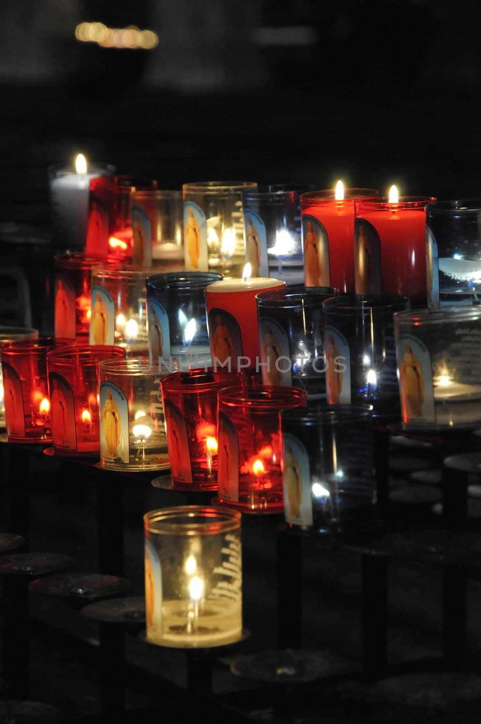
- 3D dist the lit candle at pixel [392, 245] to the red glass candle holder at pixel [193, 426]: 0.189 metres.
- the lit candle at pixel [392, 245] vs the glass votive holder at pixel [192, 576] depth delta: 0.182 metres.
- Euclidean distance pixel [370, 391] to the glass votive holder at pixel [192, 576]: 0.182 metres.
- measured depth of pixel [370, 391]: 1.177 metres.
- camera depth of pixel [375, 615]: 1.180 metres.
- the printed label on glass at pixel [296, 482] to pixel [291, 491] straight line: 0.007 metres.
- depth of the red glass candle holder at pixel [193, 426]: 1.195 metres.
